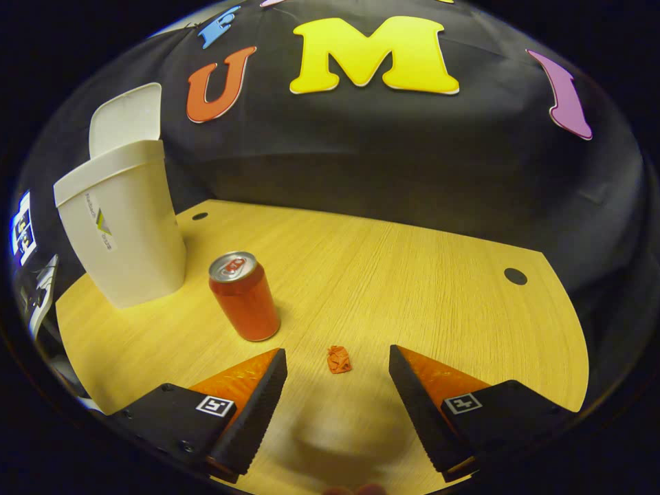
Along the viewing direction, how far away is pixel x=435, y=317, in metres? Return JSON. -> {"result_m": 0.269}
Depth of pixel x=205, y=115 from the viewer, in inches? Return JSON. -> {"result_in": 18.2}
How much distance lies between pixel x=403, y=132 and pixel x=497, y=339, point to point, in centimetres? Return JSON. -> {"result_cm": 43.6}
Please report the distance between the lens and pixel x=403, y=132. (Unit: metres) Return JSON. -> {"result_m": 0.361}
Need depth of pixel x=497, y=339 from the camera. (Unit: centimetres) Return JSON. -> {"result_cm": 21.4}
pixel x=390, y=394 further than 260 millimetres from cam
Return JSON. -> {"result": false}
